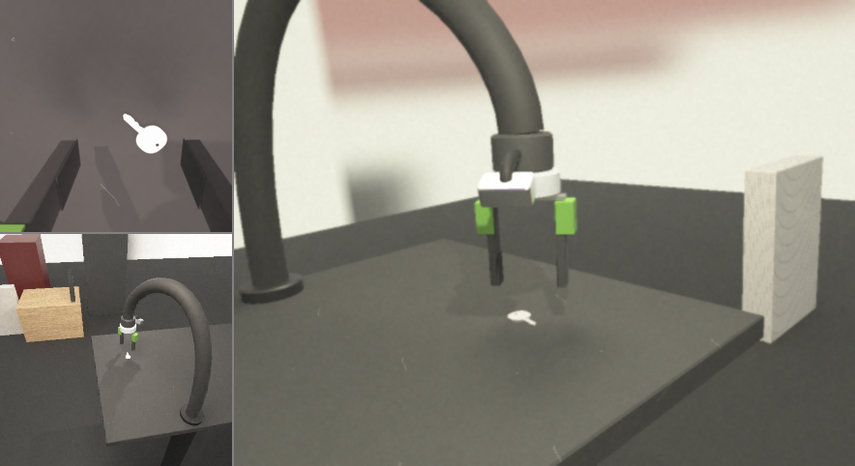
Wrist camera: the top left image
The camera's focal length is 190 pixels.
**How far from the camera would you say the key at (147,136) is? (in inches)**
Roughly 7.1 inches.

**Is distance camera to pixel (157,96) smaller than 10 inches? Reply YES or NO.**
YES

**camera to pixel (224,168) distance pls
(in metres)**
Somewhere near 0.193 metres.

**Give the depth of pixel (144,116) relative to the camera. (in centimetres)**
Approximately 17.6 centimetres.

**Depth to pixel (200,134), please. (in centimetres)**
Pixel (200,134) sits about 18.0 centimetres away.

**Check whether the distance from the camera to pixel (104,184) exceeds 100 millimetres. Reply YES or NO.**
YES

